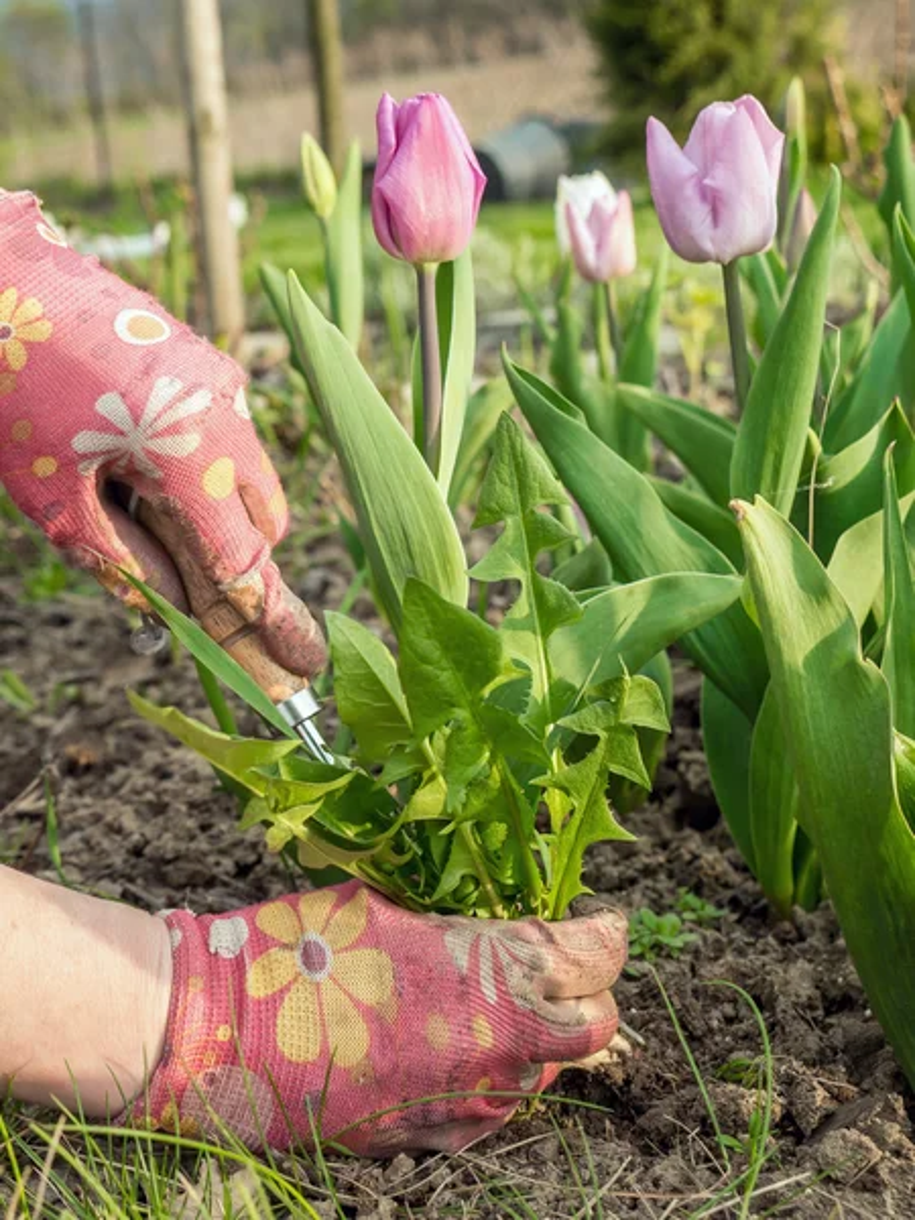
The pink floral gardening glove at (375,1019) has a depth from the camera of 810 mm.
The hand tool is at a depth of 851 mm.
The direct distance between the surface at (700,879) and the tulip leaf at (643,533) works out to 184 mm.
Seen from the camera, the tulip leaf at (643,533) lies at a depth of 853 mm.
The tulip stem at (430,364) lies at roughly 885 mm from the camera.
